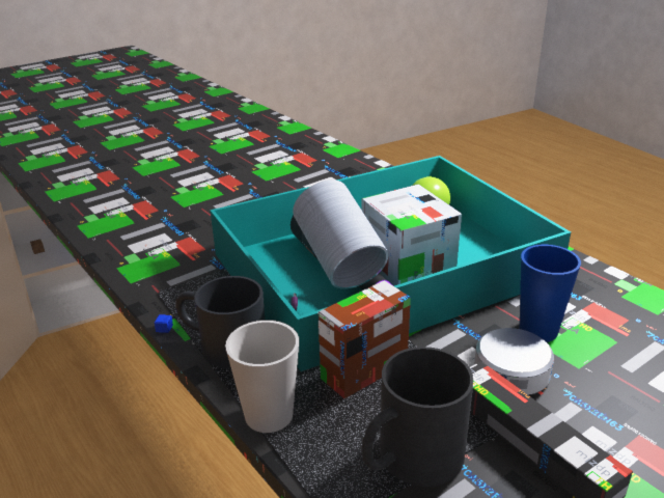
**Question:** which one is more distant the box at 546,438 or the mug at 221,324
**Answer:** The mug

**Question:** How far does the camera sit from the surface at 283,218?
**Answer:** About 103.5 cm

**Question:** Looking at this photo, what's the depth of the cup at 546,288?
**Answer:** About 77.6 cm

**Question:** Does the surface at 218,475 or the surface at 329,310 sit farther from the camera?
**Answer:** The surface at 218,475

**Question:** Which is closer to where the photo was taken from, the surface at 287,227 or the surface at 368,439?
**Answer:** The surface at 368,439

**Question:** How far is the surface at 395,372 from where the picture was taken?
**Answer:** About 66.0 cm

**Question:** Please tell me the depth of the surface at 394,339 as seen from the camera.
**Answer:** About 75.6 cm

